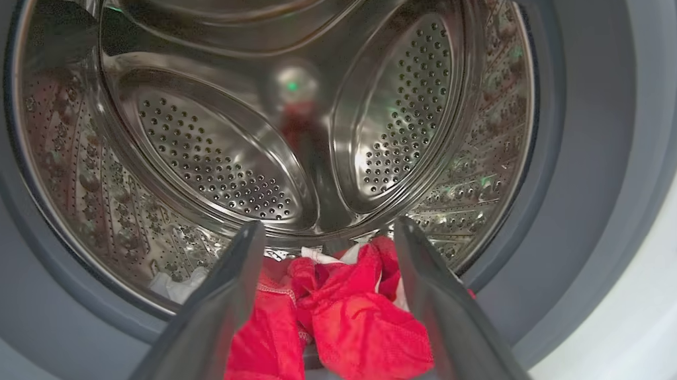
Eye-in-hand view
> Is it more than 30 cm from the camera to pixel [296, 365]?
No.
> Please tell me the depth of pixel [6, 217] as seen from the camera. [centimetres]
Approx. 15.7 cm.
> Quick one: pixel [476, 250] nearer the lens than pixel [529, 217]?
No.
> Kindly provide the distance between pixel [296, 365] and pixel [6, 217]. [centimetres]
Approx. 17.4 cm.
